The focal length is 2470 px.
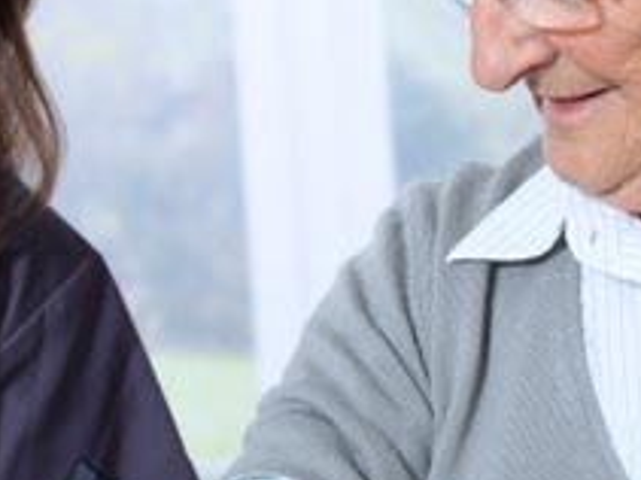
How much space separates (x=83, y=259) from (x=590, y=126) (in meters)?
0.56

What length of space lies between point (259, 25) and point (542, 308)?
93.7 inches

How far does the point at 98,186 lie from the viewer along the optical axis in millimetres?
4032

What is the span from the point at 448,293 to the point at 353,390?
9 cm

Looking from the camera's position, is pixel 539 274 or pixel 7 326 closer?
pixel 539 274

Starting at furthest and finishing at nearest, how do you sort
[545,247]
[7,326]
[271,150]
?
[271,150] > [7,326] > [545,247]

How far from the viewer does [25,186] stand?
1883mm

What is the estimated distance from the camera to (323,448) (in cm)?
156

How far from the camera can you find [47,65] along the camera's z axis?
400 centimetres

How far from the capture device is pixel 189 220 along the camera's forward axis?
4028mm

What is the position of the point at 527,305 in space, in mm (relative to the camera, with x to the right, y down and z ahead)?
(131, 41, 1564)

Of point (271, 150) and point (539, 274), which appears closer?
point (539, 274)

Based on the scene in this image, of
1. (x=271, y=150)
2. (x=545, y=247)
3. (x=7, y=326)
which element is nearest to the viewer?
(x=545, y=247)

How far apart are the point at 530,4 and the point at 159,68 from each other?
2.58m

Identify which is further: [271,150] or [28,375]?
[271,150]

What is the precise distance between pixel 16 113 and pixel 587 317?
53 centimetres

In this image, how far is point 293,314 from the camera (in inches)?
155

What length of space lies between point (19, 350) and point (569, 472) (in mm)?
529

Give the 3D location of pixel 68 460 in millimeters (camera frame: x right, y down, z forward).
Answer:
(-188, 165, 1874)

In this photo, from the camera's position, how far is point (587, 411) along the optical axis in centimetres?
150

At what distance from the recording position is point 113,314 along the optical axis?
6.27 feet

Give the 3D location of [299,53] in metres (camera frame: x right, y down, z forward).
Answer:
(-0.03, -0.29, 3.91)

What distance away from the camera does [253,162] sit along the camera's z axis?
3.92 metres
